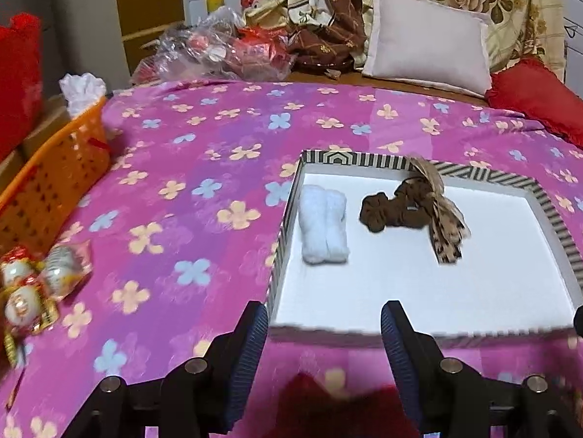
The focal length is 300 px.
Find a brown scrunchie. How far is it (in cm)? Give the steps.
Position in the image: (410, 208)
Edges: (361, 208), (432, 200)
Span in pixels = √((432 - 361)² + (208 - 200)²) = 71 px
Actual span ≈ 7.8 cm
Depth = focal length × actual span / span in pixels = 300 × 7.8 / 71 = 33.0 cm
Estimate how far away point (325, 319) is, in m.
0.24
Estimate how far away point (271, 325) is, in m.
0.20
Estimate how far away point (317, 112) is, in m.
0.51
